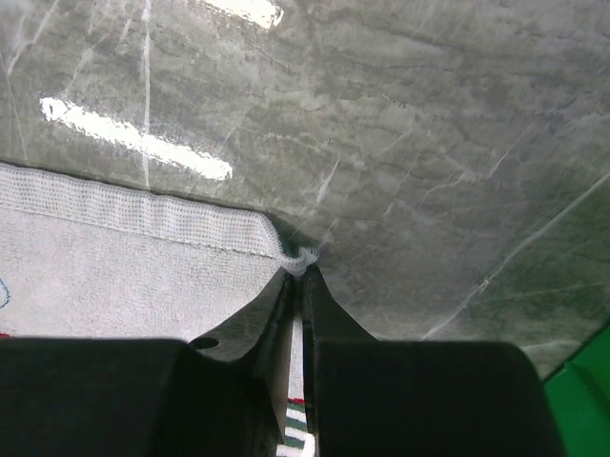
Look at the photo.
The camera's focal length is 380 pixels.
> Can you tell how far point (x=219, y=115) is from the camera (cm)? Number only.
12.1
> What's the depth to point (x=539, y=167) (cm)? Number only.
12.2
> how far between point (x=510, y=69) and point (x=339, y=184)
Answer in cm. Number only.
6.2
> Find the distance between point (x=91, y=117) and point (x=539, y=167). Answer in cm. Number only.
15.0
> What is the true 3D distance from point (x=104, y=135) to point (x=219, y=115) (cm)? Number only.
4.2
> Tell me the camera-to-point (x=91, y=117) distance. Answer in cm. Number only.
12.5
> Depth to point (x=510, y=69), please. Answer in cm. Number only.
10.9
